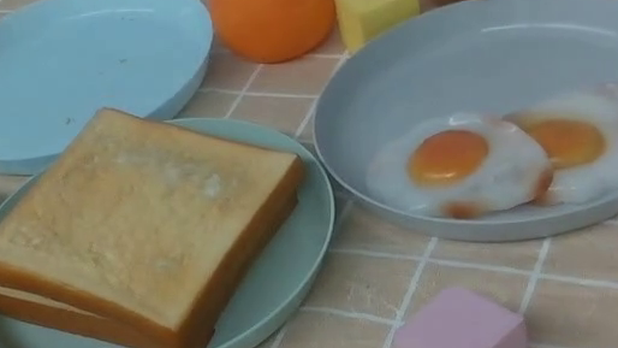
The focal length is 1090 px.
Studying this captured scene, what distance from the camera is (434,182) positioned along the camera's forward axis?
526mm

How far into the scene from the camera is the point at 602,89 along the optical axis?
0.561 meters

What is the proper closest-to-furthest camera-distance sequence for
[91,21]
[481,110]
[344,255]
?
[344,255] < [481,110] < [91,21]

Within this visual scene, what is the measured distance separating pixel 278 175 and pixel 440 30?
16.2 centimetres

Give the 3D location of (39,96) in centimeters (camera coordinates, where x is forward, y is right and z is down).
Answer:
(67.8, -16.9, -4.9)

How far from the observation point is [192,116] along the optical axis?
63.0 cm

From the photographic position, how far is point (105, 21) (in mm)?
730

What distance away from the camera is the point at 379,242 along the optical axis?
1.696ft

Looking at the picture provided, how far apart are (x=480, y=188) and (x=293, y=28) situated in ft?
0.579

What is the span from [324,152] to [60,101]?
20.2cm

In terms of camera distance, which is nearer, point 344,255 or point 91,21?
point 344,255

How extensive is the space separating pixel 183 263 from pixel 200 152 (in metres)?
0.071

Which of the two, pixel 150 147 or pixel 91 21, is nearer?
pixel 150 147

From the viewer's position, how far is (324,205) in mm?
525

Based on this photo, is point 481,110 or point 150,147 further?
point 481,110

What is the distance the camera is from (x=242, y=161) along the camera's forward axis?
519mm

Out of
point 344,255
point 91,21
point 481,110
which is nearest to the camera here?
point 344,255

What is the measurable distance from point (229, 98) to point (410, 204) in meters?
0.159

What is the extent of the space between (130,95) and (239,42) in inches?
2.85

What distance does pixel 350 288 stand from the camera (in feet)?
1.628

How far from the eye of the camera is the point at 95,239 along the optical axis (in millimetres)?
491

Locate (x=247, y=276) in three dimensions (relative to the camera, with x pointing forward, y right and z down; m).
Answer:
(0.511, -0.029, 0.048)

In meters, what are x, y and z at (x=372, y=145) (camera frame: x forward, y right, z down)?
(0.571, 0.032, -0.014)
